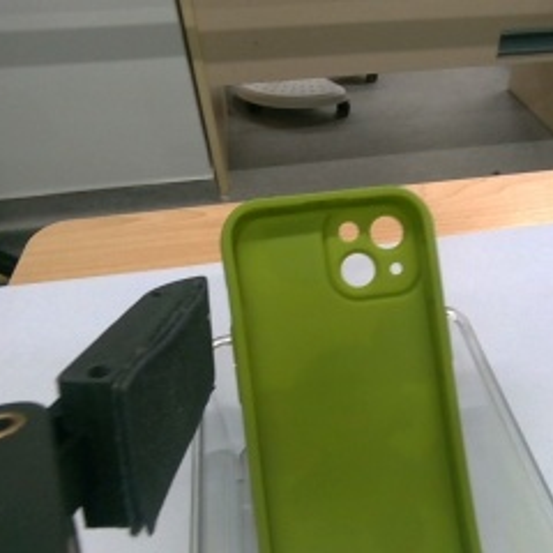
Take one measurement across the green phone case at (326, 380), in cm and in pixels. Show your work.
True span: about 7.5 cm
Edges: (241, 391), (453, 364)
Span in the image = sqrt((453 - 241)^2 + (391 - 364)^2) = 214 px
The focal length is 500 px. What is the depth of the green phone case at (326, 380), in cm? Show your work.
Distance = focal length * true span / span in the image = 500 * 7.5 / 214 = 17.5 cm
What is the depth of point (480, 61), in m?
1.363
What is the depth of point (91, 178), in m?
1.365
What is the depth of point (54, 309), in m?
0.291
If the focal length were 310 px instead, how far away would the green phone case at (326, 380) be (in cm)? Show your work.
Distance = focal length * true span / span in the image = 310 * 7.5 / 214 = 10.9 cm
